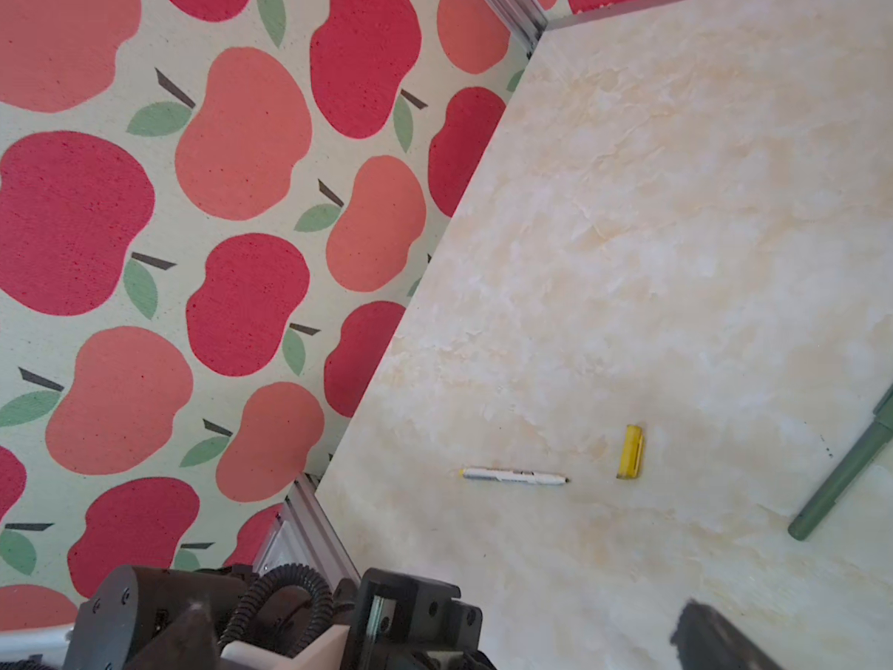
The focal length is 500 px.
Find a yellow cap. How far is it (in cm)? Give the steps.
Position in the image: (632, 451)
Endpoints: (628, 478), (639, 425)
Size in the image = √((639 − 628)² + (478 − 425)²) = 54 px
True size ≈ 4.1 cm
Distance from the camera = focal length × true size / size in the image = 500 × 4.1 / 54 = 38.0 cm
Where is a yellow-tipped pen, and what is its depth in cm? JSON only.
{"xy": [514, 475], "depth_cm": 47.4}
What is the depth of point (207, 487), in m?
0.711
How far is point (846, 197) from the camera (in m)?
0.356
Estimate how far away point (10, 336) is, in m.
0.533
